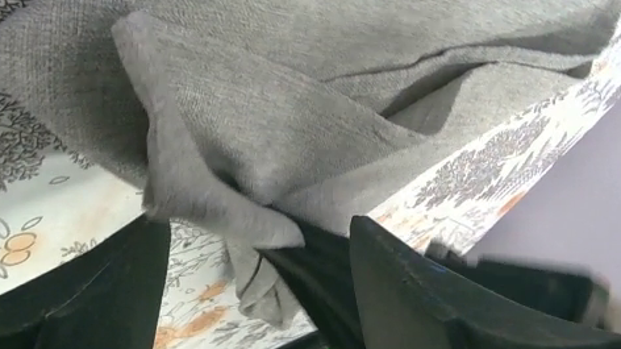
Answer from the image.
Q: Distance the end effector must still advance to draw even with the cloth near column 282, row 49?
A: 0.047 meters
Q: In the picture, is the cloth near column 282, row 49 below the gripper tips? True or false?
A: False
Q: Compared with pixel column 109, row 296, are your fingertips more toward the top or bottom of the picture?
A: Top
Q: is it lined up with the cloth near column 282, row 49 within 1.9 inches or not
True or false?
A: True
